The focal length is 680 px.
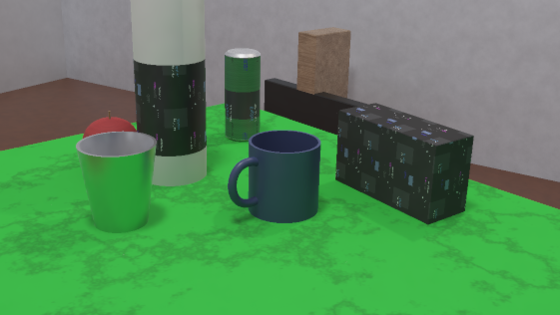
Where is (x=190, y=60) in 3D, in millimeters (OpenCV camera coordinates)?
(-108, -117, 809)

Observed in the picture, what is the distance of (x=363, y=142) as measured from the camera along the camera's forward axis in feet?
2.703

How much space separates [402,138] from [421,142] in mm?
29

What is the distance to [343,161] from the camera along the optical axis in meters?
0.862

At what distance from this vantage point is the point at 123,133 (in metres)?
0.763

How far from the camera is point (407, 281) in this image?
64.7 centimetres

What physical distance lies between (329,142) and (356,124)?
0.201m

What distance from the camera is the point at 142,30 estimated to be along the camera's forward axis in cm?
79.3

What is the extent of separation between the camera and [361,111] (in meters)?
0.847

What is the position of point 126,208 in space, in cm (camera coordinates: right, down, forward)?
(-16.2, 5.4, 71.9)

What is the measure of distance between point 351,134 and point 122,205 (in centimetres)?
29.5

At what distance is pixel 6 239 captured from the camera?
712mm

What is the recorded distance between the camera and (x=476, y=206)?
2.668ft

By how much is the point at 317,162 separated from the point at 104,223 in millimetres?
242

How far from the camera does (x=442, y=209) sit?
77.1 centimetres

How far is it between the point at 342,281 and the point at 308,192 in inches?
5.57

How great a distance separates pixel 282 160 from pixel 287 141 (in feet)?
0.260

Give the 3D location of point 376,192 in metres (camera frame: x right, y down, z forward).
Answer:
(0.118, 0.043, 0.823)
